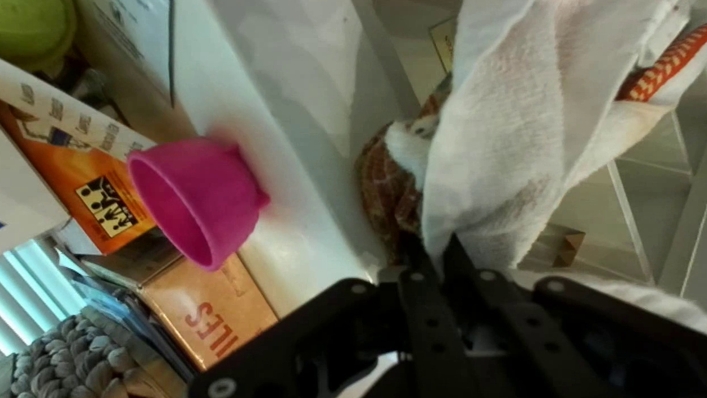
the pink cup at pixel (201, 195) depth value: 156 millimetres
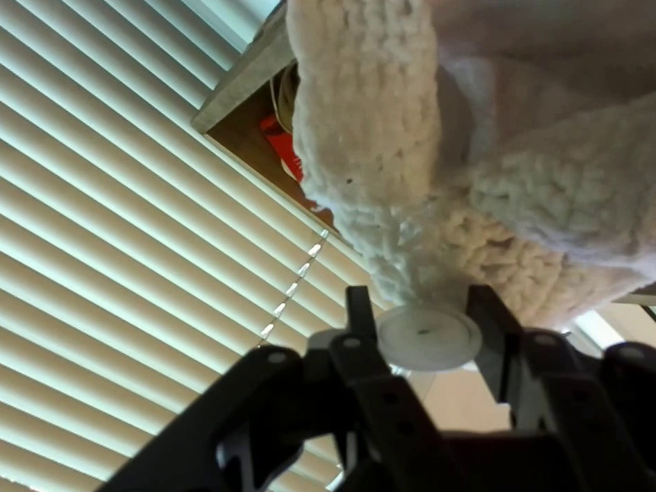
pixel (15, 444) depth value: 330 millimetres
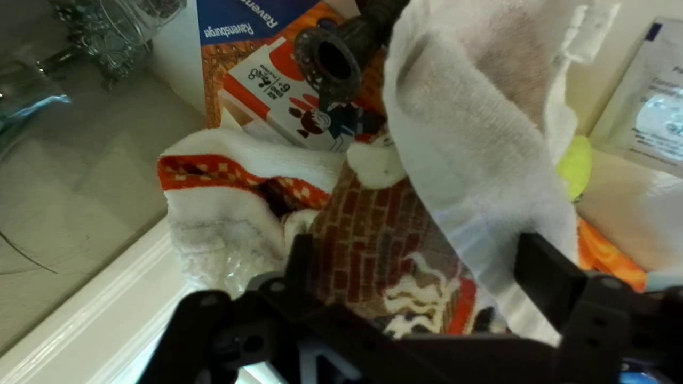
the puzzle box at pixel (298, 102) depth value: 237 millimetres
